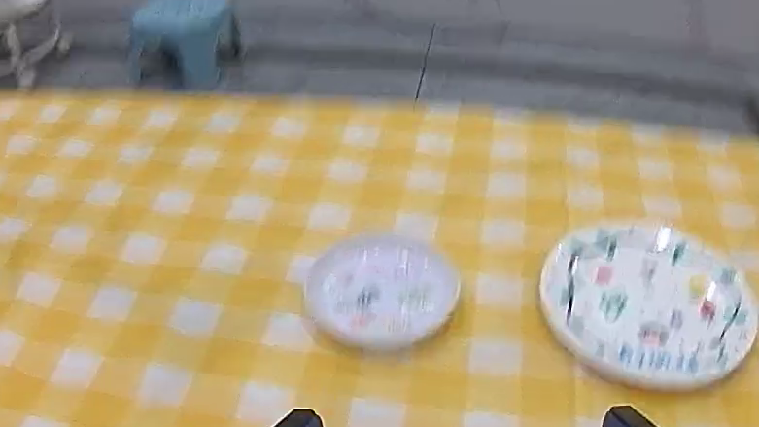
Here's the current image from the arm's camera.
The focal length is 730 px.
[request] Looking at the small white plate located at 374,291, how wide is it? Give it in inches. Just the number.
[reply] 3.9
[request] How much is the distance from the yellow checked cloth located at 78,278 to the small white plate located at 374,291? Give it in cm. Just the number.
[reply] 21.5
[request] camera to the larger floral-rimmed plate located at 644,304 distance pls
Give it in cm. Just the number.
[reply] 47.3
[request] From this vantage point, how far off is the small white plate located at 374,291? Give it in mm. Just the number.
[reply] 469
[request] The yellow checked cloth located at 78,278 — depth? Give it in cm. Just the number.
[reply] 46.3
